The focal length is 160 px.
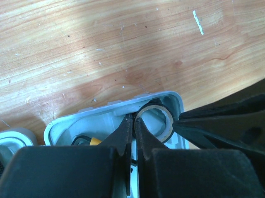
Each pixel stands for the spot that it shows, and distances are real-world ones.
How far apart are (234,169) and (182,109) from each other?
12.3 cm

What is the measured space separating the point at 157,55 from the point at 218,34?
7.8 centimetres

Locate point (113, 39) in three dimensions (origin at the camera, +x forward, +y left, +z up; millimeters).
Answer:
(147, 19, 56)

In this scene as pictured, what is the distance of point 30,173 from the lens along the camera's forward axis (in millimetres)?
31

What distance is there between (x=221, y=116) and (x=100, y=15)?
4.94 inches

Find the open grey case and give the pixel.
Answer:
[103, 114]

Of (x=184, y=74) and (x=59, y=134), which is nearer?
(x=59, y=134)

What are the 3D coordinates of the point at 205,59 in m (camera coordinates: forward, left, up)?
(0.178, -0.078, 0.045)

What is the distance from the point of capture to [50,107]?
141 mm

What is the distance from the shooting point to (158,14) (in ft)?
0.508

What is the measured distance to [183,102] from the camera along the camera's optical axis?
179 millimetres

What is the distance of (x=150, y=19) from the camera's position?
0.504 feet

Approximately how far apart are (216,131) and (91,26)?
0.127 metres

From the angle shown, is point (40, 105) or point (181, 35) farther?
point (181, 35)

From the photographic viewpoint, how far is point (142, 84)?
0.531 ft

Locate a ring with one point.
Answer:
(154, 108)

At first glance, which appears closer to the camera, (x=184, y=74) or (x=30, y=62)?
(x=30, y=62)

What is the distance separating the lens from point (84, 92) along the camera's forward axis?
0.482ft

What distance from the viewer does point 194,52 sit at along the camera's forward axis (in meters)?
0.173
